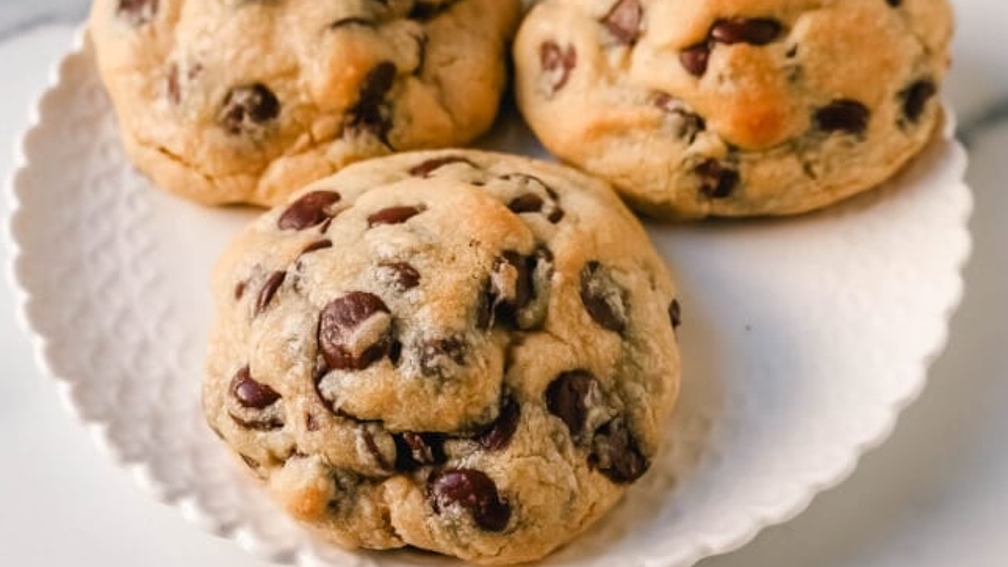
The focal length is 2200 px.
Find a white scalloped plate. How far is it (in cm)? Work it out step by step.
Location: (739, 287)
Endpoints: (19, 279), (943, 342)
Apparent span = √((943 - 19)² + (342 - 279)²) = 926 px
True span ≈ 18.8 cm
Distance from the camera = focal length × true span / apparent span = 2200 × 18.8 / 926 = 44.7 cm
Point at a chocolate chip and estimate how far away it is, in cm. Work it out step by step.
Location: (470, 497)
Endpoints: (431, 476), (507, 516)
Apparent span = √((507 - 431)² + (516 - 476)²) = 86 px
True span ≈ 1.6 cm
Distance from the camera = focal length × true span / apparent span = 2200 × 1.6 / 86 = 40.9 cm
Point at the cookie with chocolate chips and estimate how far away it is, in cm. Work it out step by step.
Location: (443, 353)
Endpoints: (208, 353), (678, 357)
Apparent span = √((678 - 208)² + (357 - 353)²) = 470 px
True span ≈ 8.7 cm
Distance from the camera = focal length × true span / apparent span = 2200 × 8.7 / 470 = 40.7 cm
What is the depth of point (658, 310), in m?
0.428
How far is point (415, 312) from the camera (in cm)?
40.6
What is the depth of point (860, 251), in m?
0.460
